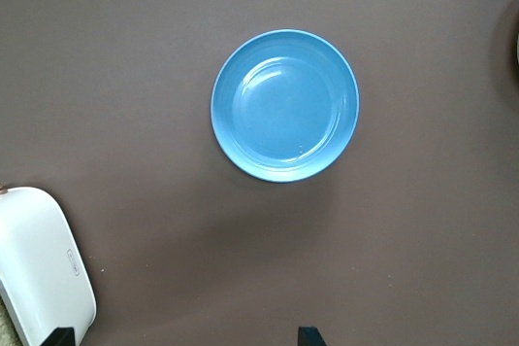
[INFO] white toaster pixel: column 25, row 246
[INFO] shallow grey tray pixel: no shallow grey tray visible
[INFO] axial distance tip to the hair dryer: no hair dryer in view
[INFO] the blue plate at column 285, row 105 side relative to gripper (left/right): right
